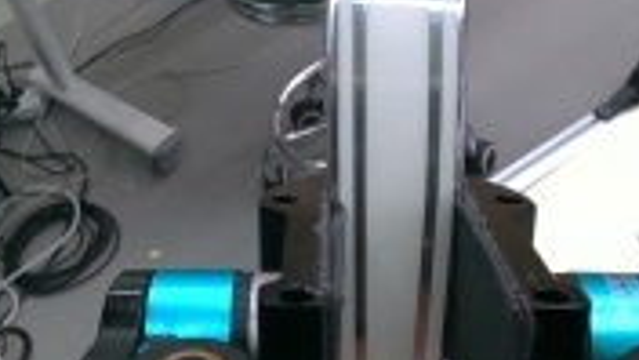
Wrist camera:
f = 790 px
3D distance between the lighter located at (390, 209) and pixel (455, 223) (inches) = 0.3
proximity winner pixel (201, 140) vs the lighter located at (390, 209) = lighter located at (390, 209)
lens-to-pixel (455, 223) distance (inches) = 3.4
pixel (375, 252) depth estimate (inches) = 3.4
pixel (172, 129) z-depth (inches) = 60.2
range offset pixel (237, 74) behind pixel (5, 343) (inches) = 17.6
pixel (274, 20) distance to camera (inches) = 41.9
